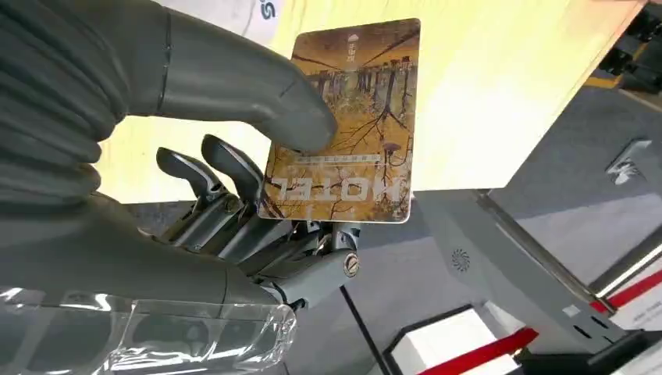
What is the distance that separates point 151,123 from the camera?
249 millimetres

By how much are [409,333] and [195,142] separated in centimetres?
341.9

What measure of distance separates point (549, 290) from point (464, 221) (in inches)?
14.52

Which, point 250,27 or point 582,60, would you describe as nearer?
point 250,27

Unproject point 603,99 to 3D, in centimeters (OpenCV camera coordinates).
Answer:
(168.3, -56.2, 206.5)

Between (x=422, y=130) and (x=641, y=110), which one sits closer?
(x=422, y=130)

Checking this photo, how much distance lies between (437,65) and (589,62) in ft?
0.817

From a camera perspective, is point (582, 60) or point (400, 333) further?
point (400, 333)

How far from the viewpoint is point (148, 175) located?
27.4cm

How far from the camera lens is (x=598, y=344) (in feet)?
3.177

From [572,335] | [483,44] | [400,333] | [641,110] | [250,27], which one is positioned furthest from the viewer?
[400,333]

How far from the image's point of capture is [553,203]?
282.7cm

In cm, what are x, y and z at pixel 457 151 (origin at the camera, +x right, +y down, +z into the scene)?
(16.0, -5.0, 42.7)

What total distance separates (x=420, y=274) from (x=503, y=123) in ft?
7.765

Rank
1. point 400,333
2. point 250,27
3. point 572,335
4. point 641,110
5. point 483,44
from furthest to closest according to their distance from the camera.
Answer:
point 400,333 → point 641,110 → point 572,335 → point 483,44 → point 250,27

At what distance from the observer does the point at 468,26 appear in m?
0.310

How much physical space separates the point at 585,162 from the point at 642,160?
1.965ft

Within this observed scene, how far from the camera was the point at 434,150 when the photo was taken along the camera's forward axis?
0.408 m

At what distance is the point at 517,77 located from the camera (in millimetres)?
384

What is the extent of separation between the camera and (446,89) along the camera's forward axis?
1.151 feet

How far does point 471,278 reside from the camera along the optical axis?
129.5 cm

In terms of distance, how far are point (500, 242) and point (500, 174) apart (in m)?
0.898

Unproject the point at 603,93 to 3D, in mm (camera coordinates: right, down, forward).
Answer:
(1642, -588, 2020)
